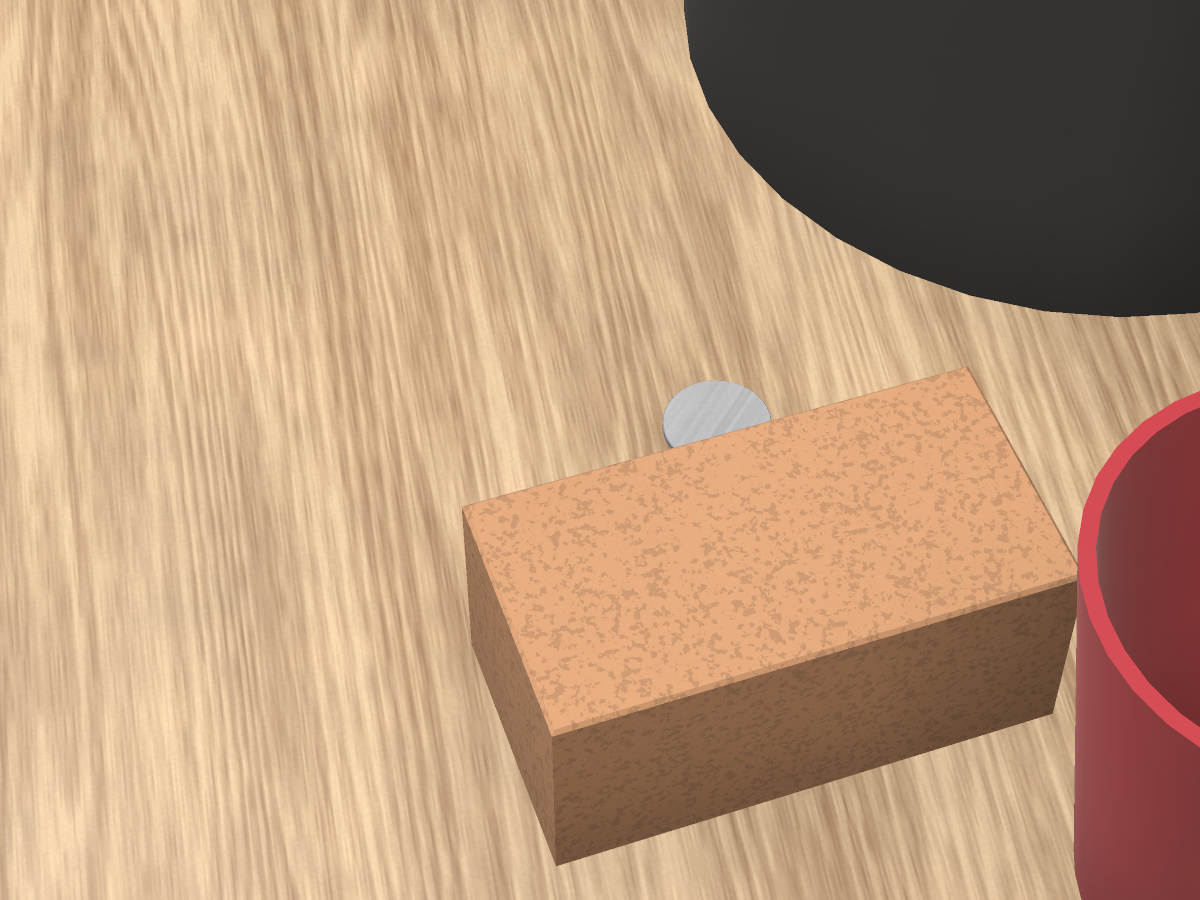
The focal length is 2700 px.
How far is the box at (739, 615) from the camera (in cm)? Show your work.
True size ≈ 11.4 cm
Edges: (490, 692), (1052, 519)
Size in the image = sqrt((1052 - 490)^2 + (692 - 519)^2) = 588 px
Distance = focal length * true size / size in the image = 2700 * 11.4 / 588 = 52.3 cm
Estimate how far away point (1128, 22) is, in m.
0.53
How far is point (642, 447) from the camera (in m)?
0.58
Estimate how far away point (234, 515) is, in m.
0.57
